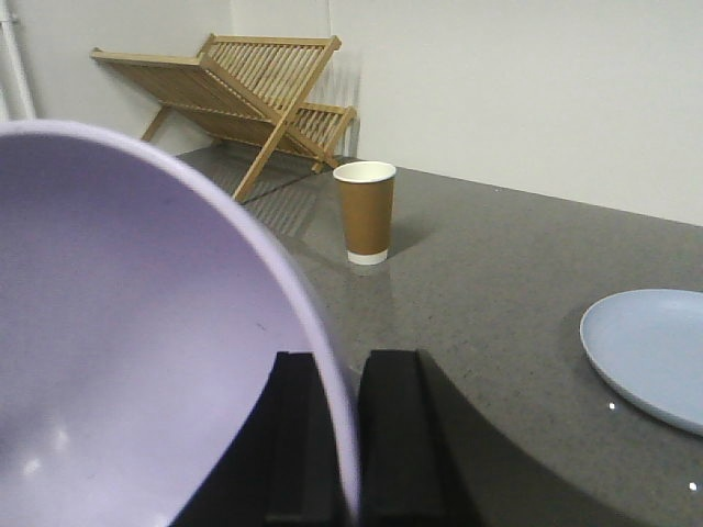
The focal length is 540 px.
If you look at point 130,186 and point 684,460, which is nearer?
point 130,186

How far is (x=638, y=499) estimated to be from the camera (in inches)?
16.52

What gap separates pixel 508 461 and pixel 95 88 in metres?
1.333

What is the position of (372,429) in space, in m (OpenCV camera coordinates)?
(0.004, 0.030, 0.089)

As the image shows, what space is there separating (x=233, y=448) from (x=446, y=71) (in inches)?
41.93

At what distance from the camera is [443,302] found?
685mm

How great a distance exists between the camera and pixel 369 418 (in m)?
0.093

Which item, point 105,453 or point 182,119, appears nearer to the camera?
point 105,453

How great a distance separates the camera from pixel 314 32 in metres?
1.250

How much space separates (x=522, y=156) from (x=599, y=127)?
0.144 metres

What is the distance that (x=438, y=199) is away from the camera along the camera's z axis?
1.014m

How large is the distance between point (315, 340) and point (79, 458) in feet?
0.340

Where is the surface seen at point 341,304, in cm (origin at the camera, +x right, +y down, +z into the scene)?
(-1.2, 7.6, 69.3)

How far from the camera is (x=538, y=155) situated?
993mm

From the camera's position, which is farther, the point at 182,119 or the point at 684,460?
the point at 182,119

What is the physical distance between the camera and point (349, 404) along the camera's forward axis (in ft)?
0.298

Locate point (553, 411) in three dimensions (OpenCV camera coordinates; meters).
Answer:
(0.188, 0.154, 0.507)

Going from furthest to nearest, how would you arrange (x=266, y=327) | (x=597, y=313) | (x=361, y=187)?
(x=361, y=187) → (x=597, y=313) → (x=266, y=327)

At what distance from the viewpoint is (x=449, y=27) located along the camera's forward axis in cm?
102.6

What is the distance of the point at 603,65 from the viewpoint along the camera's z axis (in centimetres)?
87.2

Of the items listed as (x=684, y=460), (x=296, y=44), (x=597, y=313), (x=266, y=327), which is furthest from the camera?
(x=296, y=44)

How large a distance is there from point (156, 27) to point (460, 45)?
2.369 feet

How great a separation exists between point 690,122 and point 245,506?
937mm
